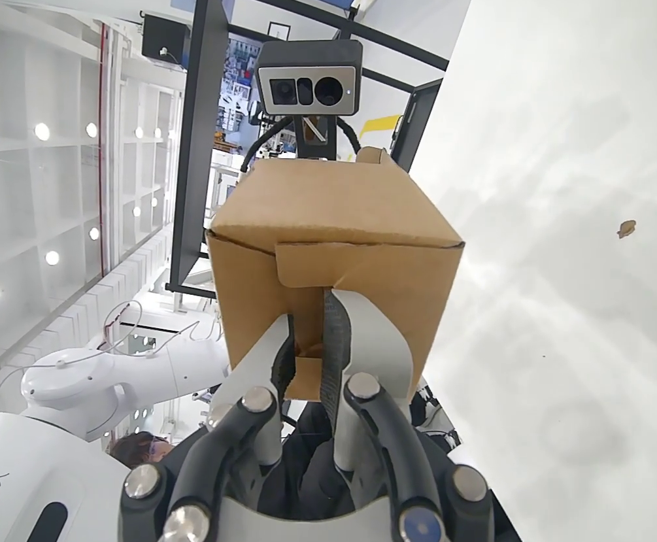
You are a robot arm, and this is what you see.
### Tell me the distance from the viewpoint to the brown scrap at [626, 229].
about 23.3cm

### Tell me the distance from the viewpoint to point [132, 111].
about 457.8cm

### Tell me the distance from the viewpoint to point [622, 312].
about 22.2cm

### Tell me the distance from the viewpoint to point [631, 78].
about 24.9cm

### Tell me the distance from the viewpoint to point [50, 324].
about 357.3cm

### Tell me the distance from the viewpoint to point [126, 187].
about 468.1cm

